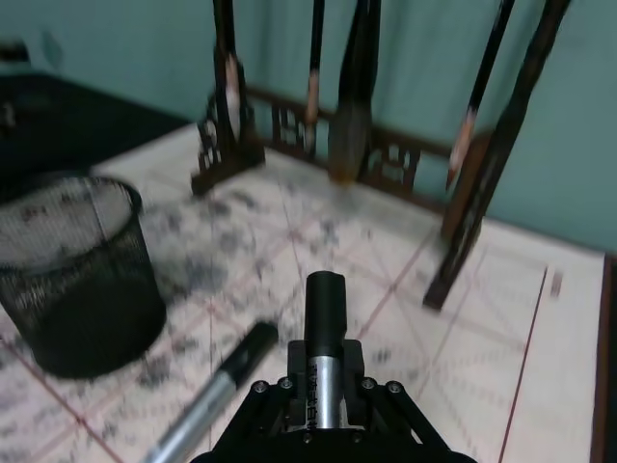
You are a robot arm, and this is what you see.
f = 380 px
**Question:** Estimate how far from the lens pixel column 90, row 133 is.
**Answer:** Depth: 43.4 centimeters.

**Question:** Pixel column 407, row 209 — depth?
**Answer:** The camera is 33.3 centimeters from pixel column 407, row 209.

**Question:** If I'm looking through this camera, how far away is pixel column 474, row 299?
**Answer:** Roughly 26.1 centimeters from the viewpoint.

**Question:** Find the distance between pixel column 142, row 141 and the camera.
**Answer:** 42.8 centimeters or so.

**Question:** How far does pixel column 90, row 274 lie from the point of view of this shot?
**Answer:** That's 19.3 centimeters.

